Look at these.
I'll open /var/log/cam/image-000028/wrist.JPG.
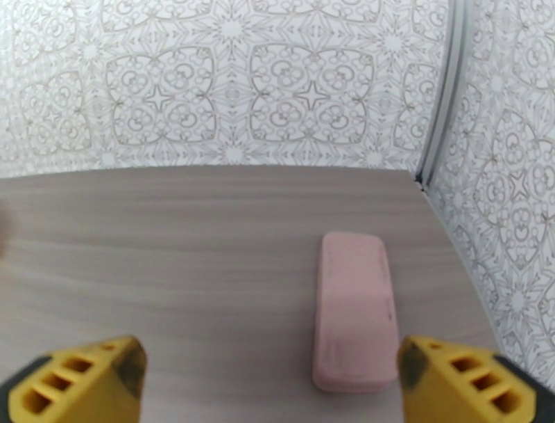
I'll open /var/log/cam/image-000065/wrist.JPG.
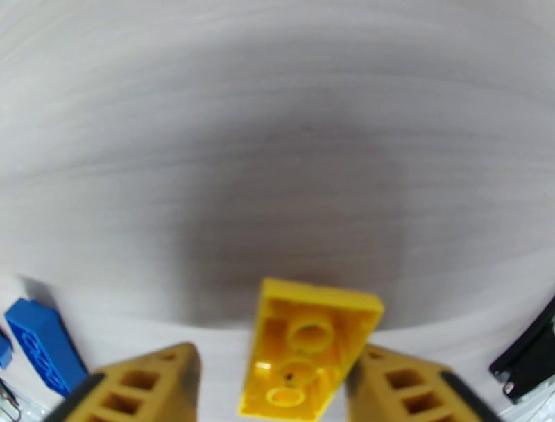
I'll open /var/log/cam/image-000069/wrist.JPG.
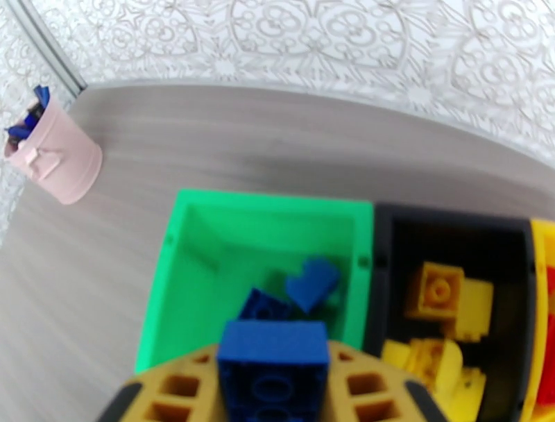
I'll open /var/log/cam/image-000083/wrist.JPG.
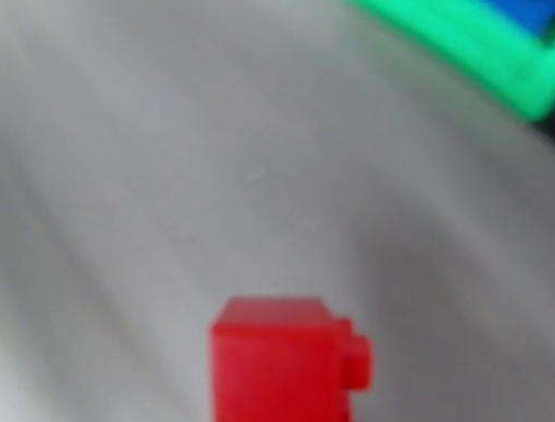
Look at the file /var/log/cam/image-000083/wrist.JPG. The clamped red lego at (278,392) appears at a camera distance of 6.1 cm.
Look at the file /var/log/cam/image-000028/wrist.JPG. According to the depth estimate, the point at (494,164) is 32.4 cm from the camera.
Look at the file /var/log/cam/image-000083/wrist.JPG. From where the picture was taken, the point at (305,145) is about 19.4 cm away.
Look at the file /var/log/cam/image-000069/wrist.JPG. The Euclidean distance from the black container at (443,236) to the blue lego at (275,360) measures 13.6 cm.
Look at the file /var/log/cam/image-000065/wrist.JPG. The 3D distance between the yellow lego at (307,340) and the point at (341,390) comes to 7.0 cm.
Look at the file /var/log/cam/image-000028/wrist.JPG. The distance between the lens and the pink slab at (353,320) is 22.0 cm.
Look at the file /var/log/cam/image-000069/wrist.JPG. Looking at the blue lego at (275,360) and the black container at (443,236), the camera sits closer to the blue lego.
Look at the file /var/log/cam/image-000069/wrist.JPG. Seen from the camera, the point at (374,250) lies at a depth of 14.6 cm.
